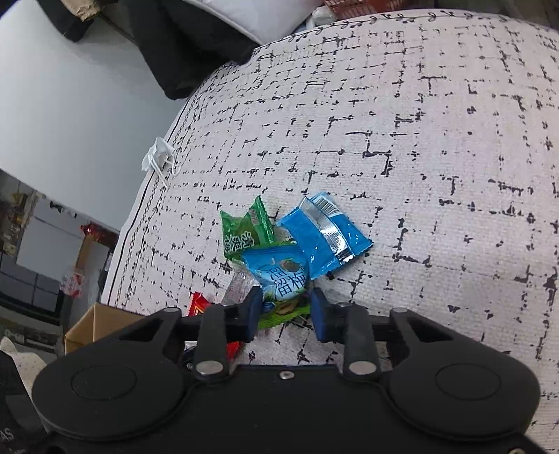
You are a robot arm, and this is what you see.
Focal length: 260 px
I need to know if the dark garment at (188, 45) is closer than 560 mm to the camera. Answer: yes
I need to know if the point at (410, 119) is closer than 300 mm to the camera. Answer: yes
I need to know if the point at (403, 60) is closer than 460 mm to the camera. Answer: yes
